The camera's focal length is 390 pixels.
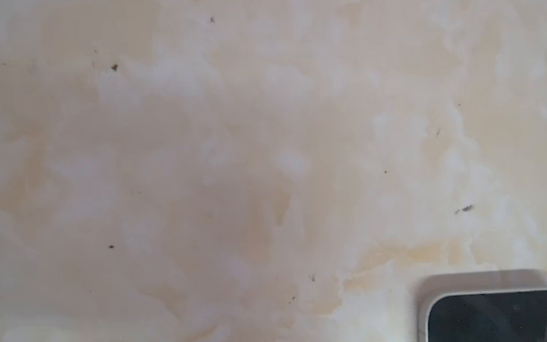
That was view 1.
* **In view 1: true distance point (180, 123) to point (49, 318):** 9.5 cm
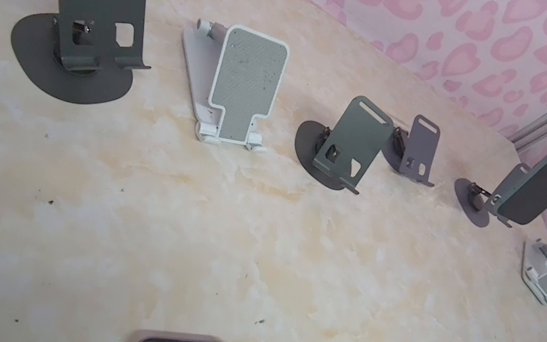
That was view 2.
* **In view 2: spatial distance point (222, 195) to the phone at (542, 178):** 36.2 cm
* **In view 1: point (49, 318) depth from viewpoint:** 16.6 cm
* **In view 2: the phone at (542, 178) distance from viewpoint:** 42.3 cm
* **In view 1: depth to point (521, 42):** 18.6 cm
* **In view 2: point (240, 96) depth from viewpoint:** 35.6 cm
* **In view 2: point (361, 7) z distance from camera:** 66.0 cm
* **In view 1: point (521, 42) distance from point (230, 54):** 14.1 cm
